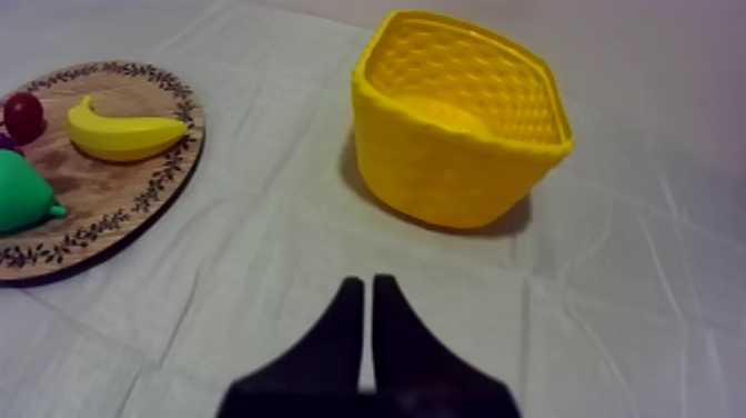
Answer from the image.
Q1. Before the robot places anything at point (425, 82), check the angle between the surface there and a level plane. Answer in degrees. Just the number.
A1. 77

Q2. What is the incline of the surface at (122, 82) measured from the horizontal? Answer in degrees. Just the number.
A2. 9

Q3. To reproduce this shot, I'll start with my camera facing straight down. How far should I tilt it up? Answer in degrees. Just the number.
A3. 43

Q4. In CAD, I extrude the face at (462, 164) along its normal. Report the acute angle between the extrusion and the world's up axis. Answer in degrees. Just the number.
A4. 82

